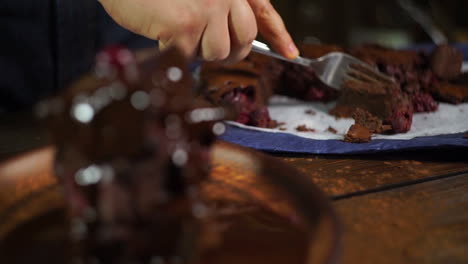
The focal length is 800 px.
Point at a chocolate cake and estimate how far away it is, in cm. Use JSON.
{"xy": [352, 96], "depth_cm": 57.7}
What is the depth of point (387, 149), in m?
0.486
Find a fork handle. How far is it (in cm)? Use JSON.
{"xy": [275, 55], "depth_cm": 57.5}
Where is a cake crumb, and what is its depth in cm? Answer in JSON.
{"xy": [358, 134], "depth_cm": 50.9}
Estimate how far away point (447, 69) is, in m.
0.640
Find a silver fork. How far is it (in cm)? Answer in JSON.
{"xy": [331, 67], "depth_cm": 60.3}
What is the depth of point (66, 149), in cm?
34.1
